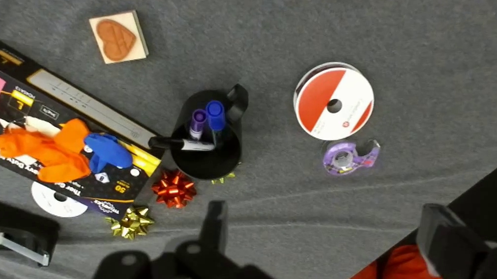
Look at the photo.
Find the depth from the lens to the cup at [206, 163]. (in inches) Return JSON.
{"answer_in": 17.6}
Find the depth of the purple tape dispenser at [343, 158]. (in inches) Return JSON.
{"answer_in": 20.4}
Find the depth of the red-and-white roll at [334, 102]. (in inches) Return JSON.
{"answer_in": 18.5}
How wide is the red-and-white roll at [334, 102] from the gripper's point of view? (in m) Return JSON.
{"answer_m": 0.098}
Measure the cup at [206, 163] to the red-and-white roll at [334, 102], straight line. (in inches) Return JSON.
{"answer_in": 7.3}
